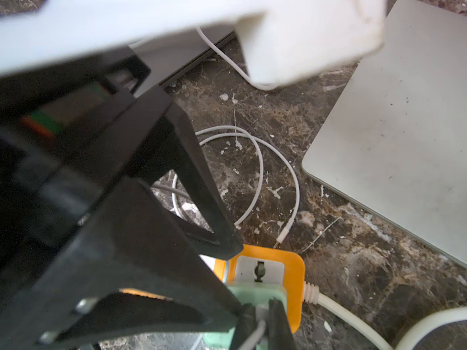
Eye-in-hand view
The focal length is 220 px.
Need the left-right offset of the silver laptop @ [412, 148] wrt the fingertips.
Right 124 mm.
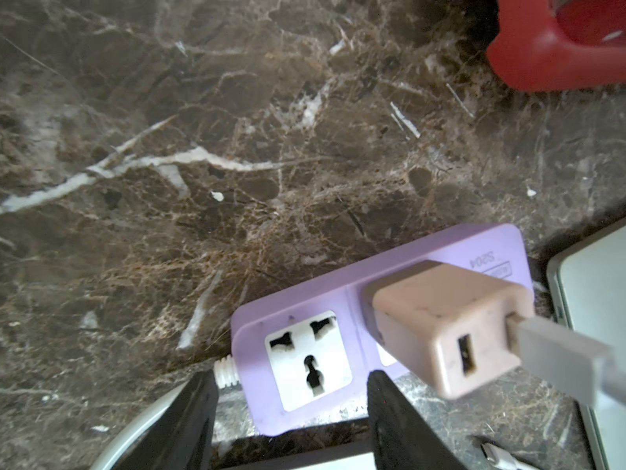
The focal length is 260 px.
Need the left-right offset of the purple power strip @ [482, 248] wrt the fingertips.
Right 100 mm.
